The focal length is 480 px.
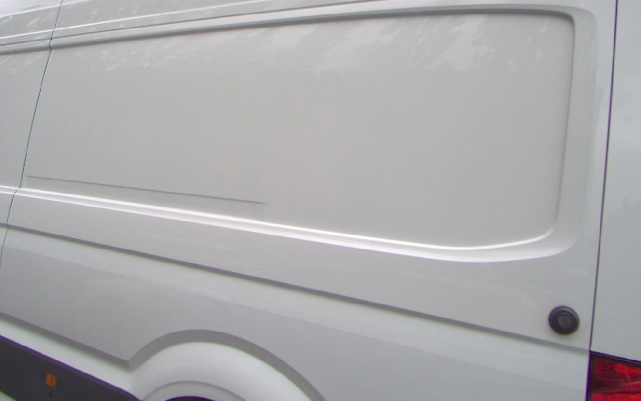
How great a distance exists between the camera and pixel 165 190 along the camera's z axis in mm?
1710

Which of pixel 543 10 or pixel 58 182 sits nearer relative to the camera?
pixel 543 10

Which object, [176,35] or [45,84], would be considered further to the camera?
[45,84]

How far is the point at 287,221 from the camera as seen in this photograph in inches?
62.5

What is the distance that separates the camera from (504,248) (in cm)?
127

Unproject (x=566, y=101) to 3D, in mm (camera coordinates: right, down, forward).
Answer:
(518, -200, 1036)

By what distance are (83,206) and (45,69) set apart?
829 mm

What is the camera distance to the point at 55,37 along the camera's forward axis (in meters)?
2.32

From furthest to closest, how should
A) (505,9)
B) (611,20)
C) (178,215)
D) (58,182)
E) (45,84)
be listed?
(45,84), (58,182), (178,215), (505,9), (611,20)

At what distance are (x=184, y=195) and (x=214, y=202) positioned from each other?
9.4 inches

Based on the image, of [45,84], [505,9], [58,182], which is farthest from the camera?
[45,84]

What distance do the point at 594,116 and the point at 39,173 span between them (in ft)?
7.47

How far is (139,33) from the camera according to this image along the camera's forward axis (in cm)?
201

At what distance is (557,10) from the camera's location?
1091mm

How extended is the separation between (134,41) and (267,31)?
2.77 feet

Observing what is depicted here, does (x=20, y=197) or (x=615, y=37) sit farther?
(x=20, y=197)

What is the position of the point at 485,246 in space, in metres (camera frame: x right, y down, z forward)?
(0.44, 0.12, 1.30)

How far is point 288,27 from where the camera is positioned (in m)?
1.45

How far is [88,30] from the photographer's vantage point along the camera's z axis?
86.9 inches

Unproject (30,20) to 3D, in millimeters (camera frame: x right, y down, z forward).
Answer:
(-1559, -934, 2496)

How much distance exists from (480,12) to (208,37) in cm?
97

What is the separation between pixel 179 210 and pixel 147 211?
135 millimetres

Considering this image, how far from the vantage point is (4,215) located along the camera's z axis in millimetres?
2255
